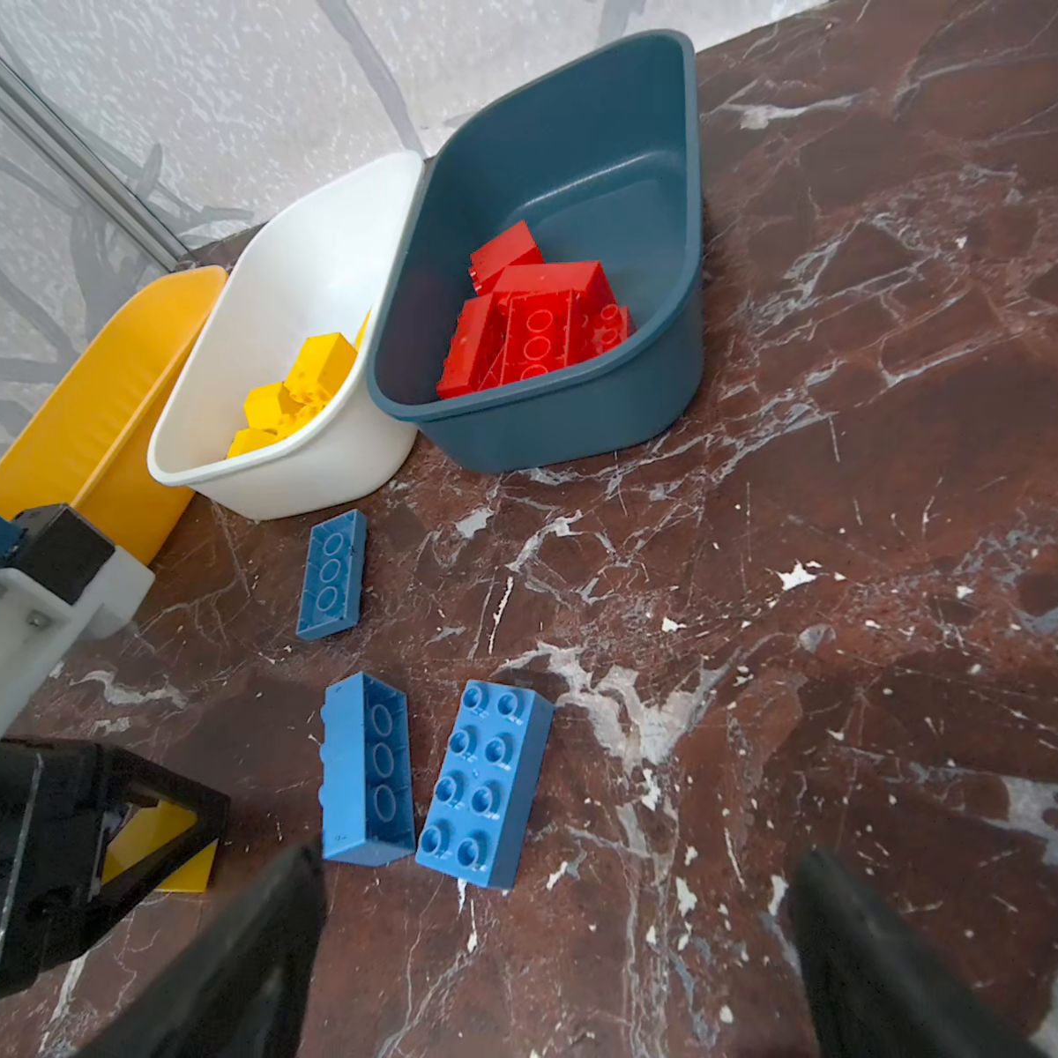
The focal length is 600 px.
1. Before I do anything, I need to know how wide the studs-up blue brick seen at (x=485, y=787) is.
~3.6 cm
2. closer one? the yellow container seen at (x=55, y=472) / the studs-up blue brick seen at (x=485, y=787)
The studs-up blue brick
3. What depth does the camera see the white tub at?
~47.5 cm
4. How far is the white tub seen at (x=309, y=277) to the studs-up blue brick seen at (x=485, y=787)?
~41.7 cm
